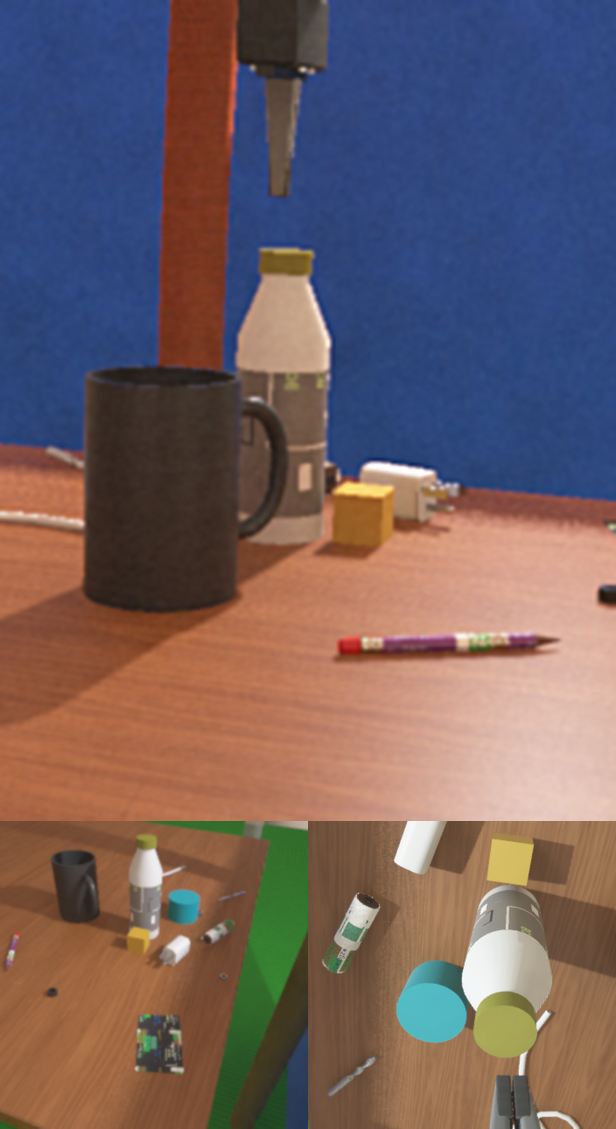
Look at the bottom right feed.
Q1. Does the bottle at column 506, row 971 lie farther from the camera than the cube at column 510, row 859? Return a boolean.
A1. false

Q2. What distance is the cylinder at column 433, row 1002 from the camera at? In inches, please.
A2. roughly 13.1 in

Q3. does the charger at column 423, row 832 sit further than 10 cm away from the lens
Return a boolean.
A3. true

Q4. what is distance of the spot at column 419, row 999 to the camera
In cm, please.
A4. roughly 33.4 cm

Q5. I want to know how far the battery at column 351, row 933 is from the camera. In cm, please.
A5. roughly 33.6 cm

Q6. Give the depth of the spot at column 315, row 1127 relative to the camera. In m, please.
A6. roughly 0.480 m

